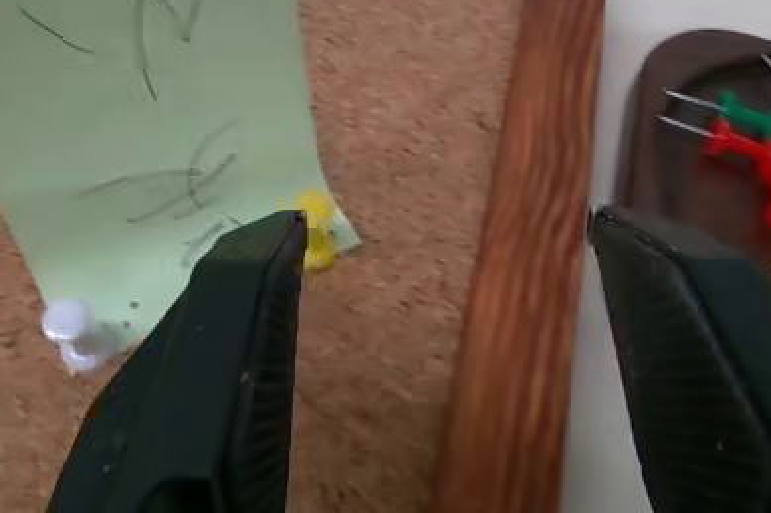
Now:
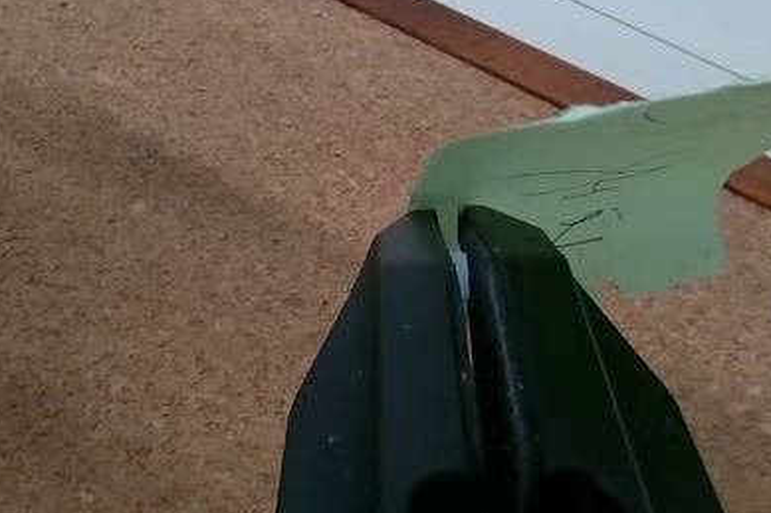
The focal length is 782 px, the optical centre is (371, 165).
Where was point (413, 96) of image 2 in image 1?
out of view
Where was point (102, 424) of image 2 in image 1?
out of view
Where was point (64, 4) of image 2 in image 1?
out of view
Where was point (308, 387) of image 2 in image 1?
on the gripper
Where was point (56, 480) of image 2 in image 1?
out of view
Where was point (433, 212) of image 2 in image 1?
on the gripper
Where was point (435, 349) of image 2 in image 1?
on the gripper
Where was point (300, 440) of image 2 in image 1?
on the gripper
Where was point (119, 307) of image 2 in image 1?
out of view
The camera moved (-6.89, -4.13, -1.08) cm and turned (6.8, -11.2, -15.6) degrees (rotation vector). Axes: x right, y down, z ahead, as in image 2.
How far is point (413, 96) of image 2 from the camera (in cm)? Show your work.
In image 1: out of view, so can't triangulate
Depth by eye ≈ 21.6 cm
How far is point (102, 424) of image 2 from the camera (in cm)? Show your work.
In image 1: out of view, so can't triangulate
Depth by eye ≈ 14.4 cm
